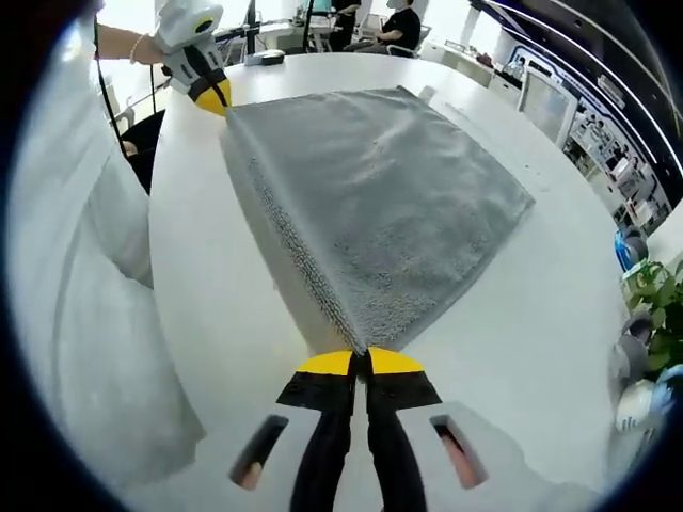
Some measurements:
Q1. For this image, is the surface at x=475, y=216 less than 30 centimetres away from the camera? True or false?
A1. True

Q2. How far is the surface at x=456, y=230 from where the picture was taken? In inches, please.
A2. ~7.9 inches

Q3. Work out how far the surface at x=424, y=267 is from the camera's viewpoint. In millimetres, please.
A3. ~174 millimetres

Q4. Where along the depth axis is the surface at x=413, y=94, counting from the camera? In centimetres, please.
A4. ~36.3 centimetres

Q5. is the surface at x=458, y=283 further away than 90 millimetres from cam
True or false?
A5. True

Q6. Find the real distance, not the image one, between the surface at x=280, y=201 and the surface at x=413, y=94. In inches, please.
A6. ~14.7 inches

